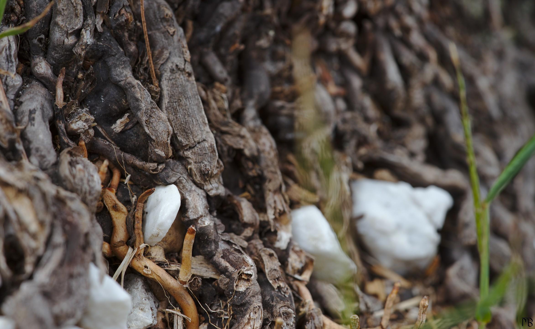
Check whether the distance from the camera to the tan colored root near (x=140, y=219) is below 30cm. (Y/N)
Y.
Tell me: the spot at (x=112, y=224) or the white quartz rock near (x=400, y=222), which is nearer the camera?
The spot at (x=112, y=224).
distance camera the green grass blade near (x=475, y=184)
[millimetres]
165mm.
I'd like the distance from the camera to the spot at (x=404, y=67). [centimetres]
29.7cm.
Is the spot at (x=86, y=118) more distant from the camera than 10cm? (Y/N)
Y.
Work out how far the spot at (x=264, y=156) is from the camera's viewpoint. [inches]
8.1in.
